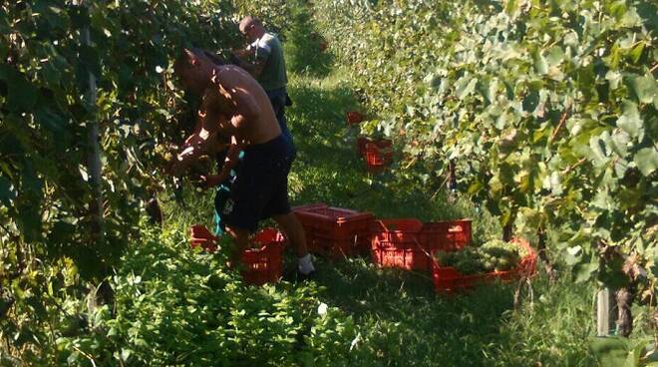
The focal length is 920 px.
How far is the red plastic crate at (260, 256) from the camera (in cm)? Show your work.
Edges: (263, 228), (263, 284)
Real size ~ 32.4 cm
Size in pixels = 284 - 228 = 56 px
Depth = focal length * real size / size in pixels = 920 * 32.4 / 56 = 532.3 cm
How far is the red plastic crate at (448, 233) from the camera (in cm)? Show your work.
Edges: (419, 238), (471, 233)
Real size ~ 33.8 cm
Size in pixels = sqrt((471 - 419)**2 + (238 - 233)**2) = 52 px
Depth = focal length * real size / size in pixels = 920 * 33.8 / 52 = 598.0 cm
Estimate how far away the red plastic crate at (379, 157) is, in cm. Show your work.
Edges: (374, 141), (374, 170)
Real size ~ 27.8 cm
Size in pixels = 170 - 141 = 29 px
Depth = focal length * real size / size in pixels = 920 * 27.8 / 29 = 881.9 cm
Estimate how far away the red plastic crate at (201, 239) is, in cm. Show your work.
Edges: (189, 239), (216, 239)
Real size ~ 15.5 cm
Size in pixels = 216 - 189 = 27 px
Depth = focal length * real size / size in pixels = 920 * 15.5 / 27 = 528.1 cm
